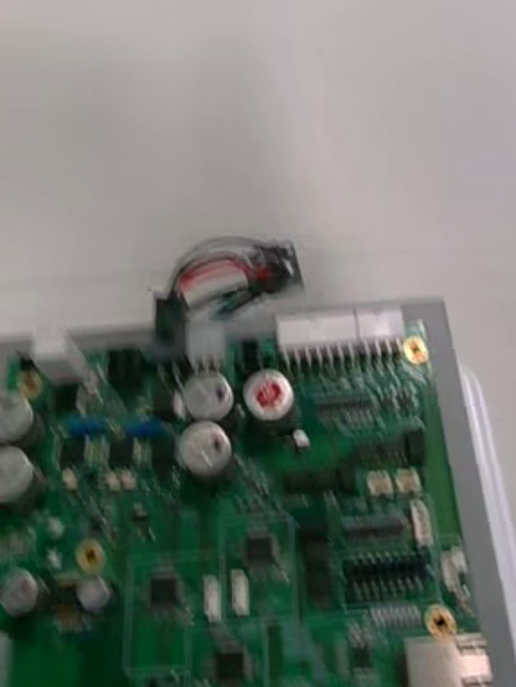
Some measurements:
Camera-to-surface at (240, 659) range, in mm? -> 241 millimeters
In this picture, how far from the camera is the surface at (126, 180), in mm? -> 536 millimeters
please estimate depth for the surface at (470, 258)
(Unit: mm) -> 469 millimeters
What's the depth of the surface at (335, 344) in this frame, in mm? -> 279 millimeters
